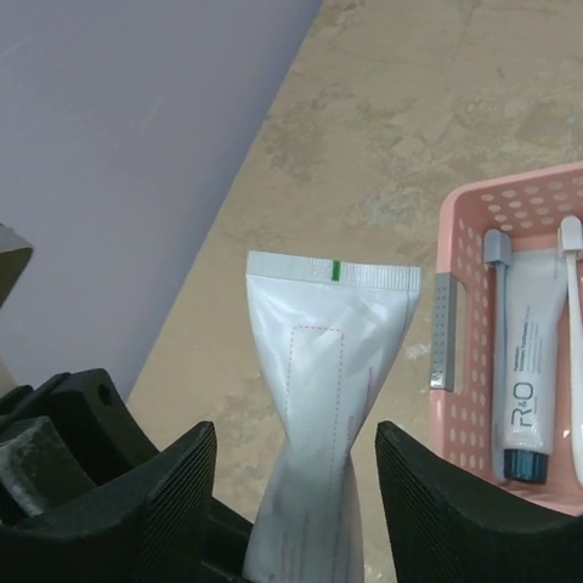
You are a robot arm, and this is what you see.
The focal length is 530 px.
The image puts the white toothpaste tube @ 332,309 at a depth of 14.3 centimetres.
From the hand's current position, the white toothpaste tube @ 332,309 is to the right.
